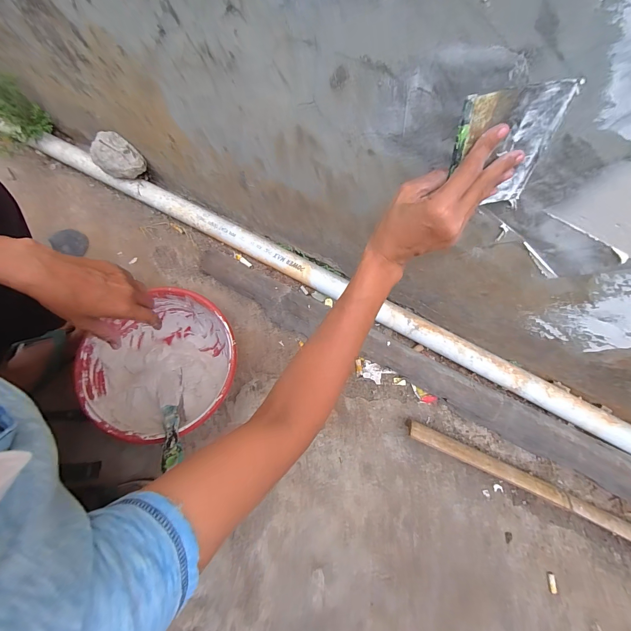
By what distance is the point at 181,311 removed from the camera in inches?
25.06

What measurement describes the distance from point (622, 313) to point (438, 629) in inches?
21.15

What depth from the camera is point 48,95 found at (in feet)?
2.311

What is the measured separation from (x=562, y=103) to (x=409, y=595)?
2.208 ft

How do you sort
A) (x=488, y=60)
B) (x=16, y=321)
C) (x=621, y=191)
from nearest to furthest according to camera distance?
(x=488, y=60) < (x=621, y=191) < (x=16, y=321)

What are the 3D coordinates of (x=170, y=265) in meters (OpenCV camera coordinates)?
(-0.318, -0.110, 0.705)

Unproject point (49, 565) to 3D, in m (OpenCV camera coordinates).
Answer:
(-0.142, 0.133, 0.171)

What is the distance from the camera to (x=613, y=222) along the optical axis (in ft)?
1.045

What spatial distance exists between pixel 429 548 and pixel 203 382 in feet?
1.571

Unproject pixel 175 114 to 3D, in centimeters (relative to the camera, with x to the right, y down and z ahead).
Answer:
(-22.8, -32.7, 52.3)

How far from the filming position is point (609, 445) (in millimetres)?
567

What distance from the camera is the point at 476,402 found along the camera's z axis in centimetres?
59.2

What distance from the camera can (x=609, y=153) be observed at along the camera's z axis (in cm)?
27.4

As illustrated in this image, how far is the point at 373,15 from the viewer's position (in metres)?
0.280

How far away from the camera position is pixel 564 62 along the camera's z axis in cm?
24.2

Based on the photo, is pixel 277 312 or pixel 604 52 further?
pixel 277 312

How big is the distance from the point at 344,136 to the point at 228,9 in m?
0.174

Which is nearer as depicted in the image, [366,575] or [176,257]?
[366,575]

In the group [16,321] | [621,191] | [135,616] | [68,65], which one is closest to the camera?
[135,616]

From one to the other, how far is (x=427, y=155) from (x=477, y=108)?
0.103 meters

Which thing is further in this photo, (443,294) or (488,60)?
(443,294)

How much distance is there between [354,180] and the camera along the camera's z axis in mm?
445

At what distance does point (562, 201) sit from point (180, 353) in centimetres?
61.6
